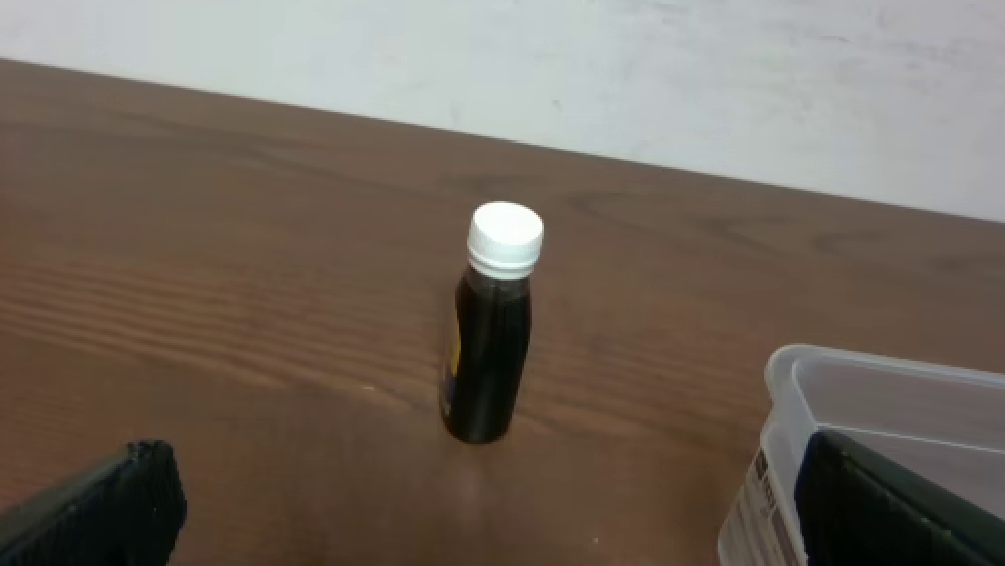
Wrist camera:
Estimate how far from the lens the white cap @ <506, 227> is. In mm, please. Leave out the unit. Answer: 262
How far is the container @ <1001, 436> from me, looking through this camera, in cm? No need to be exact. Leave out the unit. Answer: 25
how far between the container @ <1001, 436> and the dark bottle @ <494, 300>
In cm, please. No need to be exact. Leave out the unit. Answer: 20
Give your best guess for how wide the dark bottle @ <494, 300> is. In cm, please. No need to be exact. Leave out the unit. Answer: 3
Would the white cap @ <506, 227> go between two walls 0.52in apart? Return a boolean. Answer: false
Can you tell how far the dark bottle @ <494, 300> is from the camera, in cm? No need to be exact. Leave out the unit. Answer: 27
